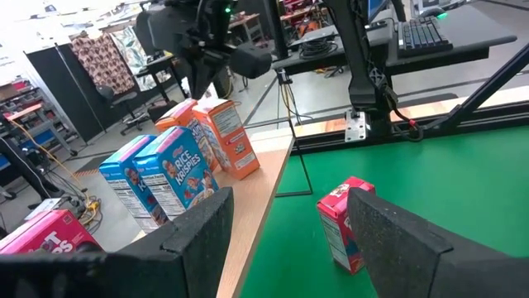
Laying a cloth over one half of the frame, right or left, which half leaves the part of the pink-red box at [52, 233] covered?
left
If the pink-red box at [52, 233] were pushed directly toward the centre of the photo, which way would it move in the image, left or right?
right
